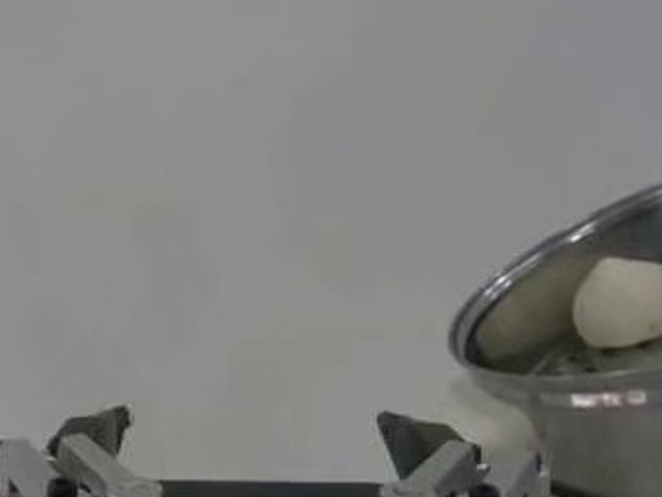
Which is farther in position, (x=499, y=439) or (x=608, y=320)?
(x=608, y=320)

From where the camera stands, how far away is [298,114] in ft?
2.189

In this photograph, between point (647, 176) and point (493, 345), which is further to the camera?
point (647, 176)

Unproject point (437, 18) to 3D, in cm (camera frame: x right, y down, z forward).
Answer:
(10.1, -22.7, 66.3)

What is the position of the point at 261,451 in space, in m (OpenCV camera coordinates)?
(-0.078, 0.224, 0.702)

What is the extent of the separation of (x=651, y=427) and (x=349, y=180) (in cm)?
43.1

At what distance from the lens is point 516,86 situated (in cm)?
67.2

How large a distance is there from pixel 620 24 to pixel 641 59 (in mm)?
40

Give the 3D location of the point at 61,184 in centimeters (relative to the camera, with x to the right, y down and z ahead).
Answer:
(-29.4, -7.0, 66.4)

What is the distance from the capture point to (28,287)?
0.672 metres

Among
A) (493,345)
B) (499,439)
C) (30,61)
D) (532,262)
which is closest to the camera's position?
(499,439)

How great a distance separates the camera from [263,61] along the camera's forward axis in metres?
0.661

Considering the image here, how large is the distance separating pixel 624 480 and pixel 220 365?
459 millimetres

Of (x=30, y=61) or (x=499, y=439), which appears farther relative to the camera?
(x=30, y=61)

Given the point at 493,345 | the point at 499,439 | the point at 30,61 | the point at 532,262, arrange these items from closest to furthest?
1. the point at 499,439
2. the point at 493,345
3. the point at 532,262
4. the point at 30,61

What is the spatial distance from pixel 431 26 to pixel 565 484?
46.9 centimetres

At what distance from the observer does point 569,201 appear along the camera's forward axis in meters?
0.685

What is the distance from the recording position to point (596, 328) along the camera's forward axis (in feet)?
1.554

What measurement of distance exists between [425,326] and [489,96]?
241 millimetres

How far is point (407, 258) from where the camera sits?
2.250ft

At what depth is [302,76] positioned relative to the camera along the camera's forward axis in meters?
0.664

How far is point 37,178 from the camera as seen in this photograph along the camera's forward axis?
0.662m

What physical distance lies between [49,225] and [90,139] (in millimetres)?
105
